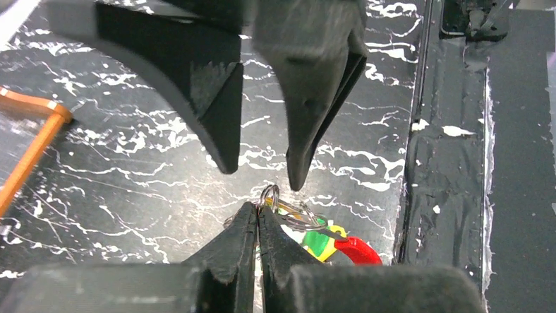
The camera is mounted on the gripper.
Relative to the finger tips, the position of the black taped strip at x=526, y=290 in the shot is lower.
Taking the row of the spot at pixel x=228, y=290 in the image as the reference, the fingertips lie above it.
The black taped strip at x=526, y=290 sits 24 centimetres from the camera.
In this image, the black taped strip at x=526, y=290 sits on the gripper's right.
